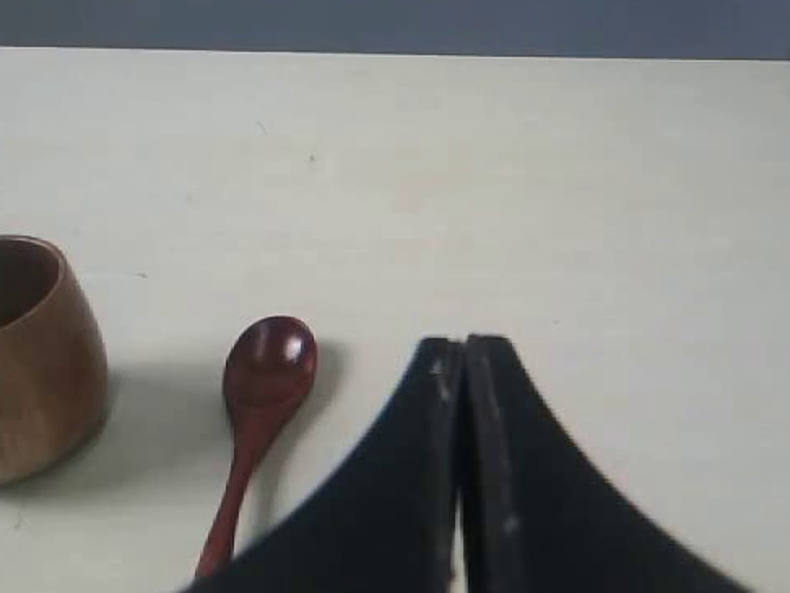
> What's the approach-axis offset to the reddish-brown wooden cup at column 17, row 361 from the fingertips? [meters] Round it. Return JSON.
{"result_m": 0.14}
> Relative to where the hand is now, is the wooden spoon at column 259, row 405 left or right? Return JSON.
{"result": "left"}
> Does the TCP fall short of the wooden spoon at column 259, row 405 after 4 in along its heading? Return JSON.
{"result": true}
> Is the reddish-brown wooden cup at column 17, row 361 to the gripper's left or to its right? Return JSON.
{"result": "left"}
